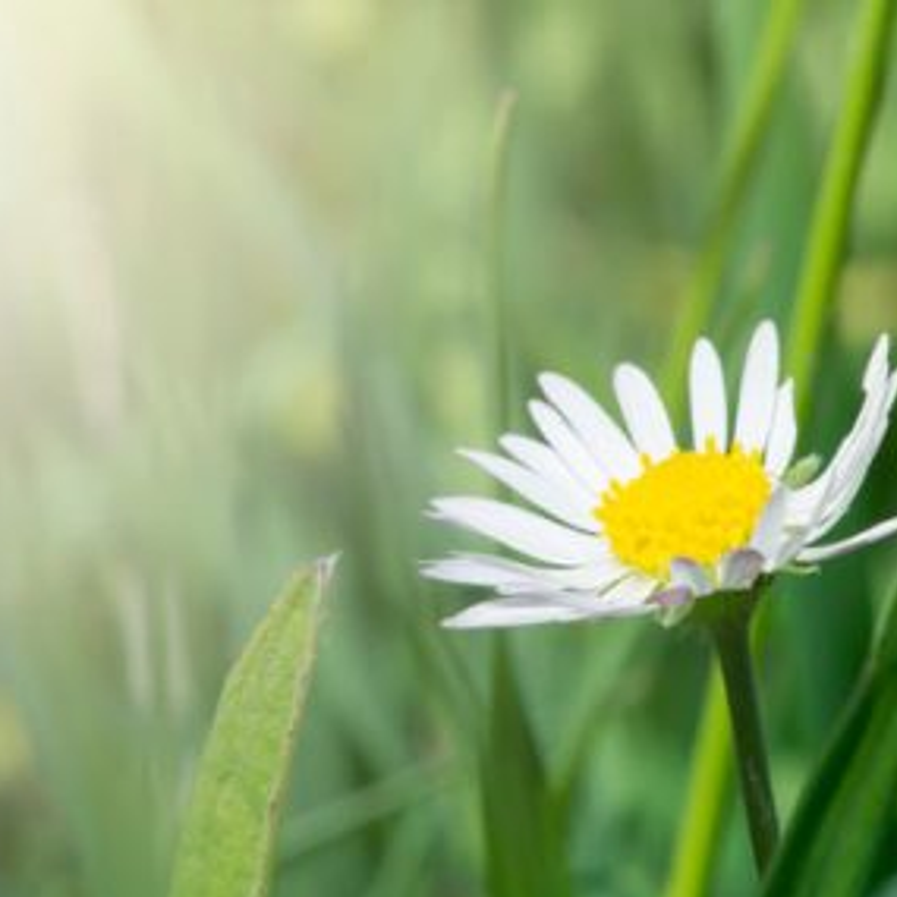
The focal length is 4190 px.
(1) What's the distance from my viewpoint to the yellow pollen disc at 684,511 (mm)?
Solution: 186
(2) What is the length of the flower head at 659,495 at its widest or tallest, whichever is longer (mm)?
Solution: 22
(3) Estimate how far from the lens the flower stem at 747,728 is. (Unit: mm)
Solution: 187
